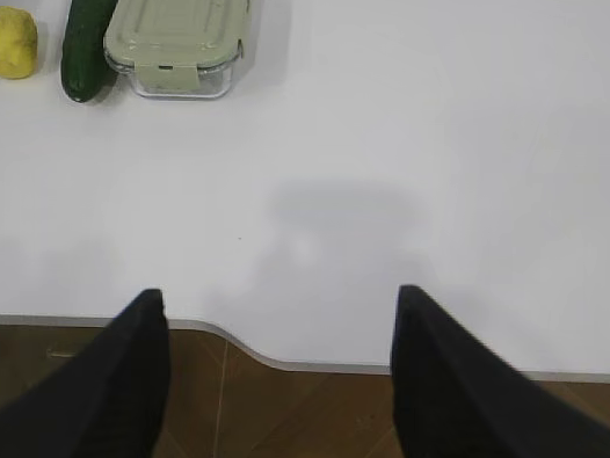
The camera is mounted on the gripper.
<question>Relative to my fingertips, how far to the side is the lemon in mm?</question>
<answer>left: 206 mm</answer>
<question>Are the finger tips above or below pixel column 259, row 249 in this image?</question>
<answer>below</answer>
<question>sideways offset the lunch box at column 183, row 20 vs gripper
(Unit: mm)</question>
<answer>left: 63 mm</answer>
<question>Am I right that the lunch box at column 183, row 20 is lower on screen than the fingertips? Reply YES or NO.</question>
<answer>NO</answer>
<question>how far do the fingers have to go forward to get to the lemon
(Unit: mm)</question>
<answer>approximately 376 mm</answer>
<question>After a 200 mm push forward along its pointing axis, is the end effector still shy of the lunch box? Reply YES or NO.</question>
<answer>YES</answer>
